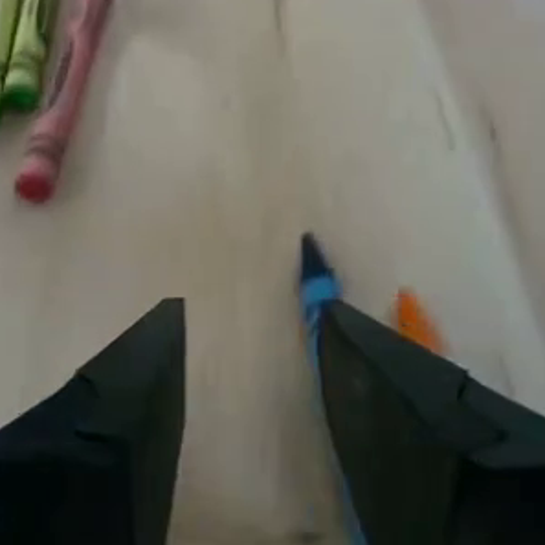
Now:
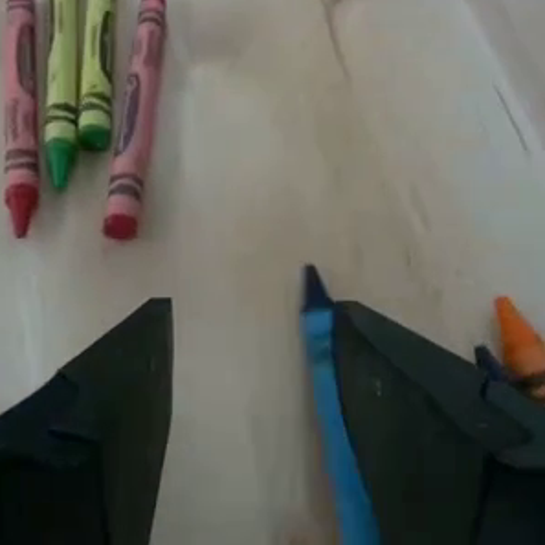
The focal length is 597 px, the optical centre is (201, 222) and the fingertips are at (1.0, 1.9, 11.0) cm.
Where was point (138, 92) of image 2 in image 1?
[71, 56]
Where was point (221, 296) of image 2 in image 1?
[126, 266]
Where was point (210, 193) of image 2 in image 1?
[131, 163]
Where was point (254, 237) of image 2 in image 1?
[168, 211]
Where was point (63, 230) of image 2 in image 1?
out of view
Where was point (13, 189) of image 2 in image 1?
out of view
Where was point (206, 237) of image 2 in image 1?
[120, 206]
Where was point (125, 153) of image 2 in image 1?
[49, 115]
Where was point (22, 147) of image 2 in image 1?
out of view
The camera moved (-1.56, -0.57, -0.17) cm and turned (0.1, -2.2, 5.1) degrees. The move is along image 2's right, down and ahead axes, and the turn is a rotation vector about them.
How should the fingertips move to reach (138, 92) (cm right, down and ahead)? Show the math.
Same point in image 1: (71, 56)
Lens distortion: small
Corrected for the turn = (71, 56) rotated by (-0.1, 2.2, -5.1) degrees = (81, 70)
Disparity in x = 81 - 138 = -57 px
Pixels from centre = 81 - 201 = -120 px
Depth = (focal length * move right - pixels from centre * move ahead) / disparity = (597 * (-1.56) - (-120) * (-0.17)) / (-57) = (-931.32 - 20.4) / (-57) = -951.72 / (-57) = 16.7 cm
Right of the camera = (x - centre x) * depth / focal length = (138 - 201) * 16.7 / 597 = -1.8 cm
Down from the camera = (y - centre y) * depth / focal length = (92 - 222) * 16.7 / 597 = -3.6 cm
From the fingertips = (right, down, depth) - fingertips = (-1.8, -3.6, 16.7) - (1.0, 1.9, 11.0) = (-2.8, -5.5, 5.7) cm
Would the fingertips close on that exact spot? no
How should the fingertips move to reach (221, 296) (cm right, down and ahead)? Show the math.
Same point in image 1: (126, 266)
Lens distortion: small
Corrected for the turn = (126, 266) rotated by (-0.1, 2.2, -5.1) degrees = (153, 272)
Disparity in x = 153 - 221 = -68 px
Pixels from centre = 153 - 201 = -48 px
Depth = (focal length * move right - pixels from centre * move ahead) / disparity = (597 * (-1.56) - (-48) * (-0.17)) / (-68) = (-931.32 - 8.16) / (-68) = -939.48 / (-68) = 13.8 cm
Right of the camera = (x - centre x) * depth / focal length = (221 - 201) * 13.8 / 597 = 0.5 cm
Down from the camera = (y - centre y) * depth / focal length = (296 - 222) * 13.8 / 597 = 1.7 cm
From the fingertips = (right, down, depth) - fingertips = (0.5, 1.7, 13.8) - (1.0, 1.9, 11.0) = (-0.5, -0.2, 2.8) cm
Would the fingertips close on that exact spot? no
